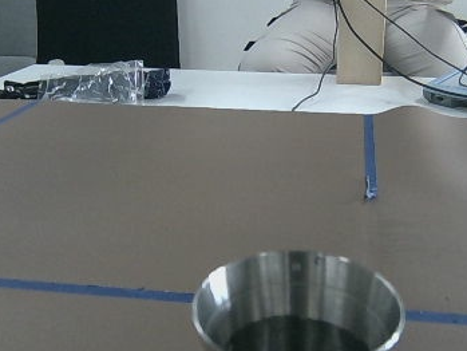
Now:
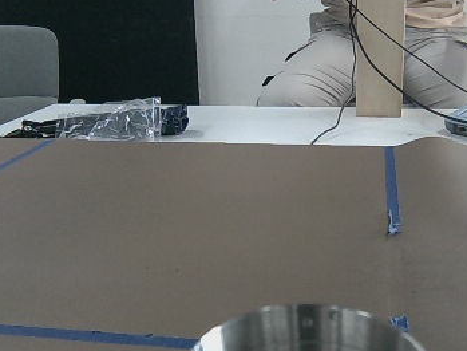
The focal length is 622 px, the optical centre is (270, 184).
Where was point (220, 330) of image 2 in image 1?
[223, 270]
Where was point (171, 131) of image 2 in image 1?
[154, 95]
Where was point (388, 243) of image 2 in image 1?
[365, 206]
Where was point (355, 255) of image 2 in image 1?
[334, 217]
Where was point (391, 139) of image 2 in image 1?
[370, 107]
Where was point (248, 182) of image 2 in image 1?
[231, 147]
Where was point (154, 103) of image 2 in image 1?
[137, 66]
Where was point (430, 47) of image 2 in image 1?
[410, 15]
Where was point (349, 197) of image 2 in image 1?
[329, 163]
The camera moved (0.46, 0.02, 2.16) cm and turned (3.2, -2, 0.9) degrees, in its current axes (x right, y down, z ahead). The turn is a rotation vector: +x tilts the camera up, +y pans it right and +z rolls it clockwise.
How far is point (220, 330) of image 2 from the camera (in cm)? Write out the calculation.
In image 1: (223, 270)
Lens distortion: small
With the camera's turn undone = (223, 270) rotated by (-3.2, 2, -0.9) degrees = (246, 306)
Shift in x = 246 - 220 = 26 px
Pixels from centre = 246 - 270 = -24 px
Depth = (focal length * move right - pixels from centre * move ahead) / shift = (622 * 0.46 - (-24) * 2.16) / 26 = (286.12 - (-51.84)) / 26 = 337.96 / 26 = 13.0 cm
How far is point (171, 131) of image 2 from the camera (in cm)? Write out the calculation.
In image 1: (154, 95)
Lens distortion: small
With the camera's turn undone = (154, 95) rotated by (-3.2, 2, -0.9) degrees = (176, 132)
Shift in x = 176 - 171 = 5 px, too small to triangulate
Depth by eye: about 116.0 cm
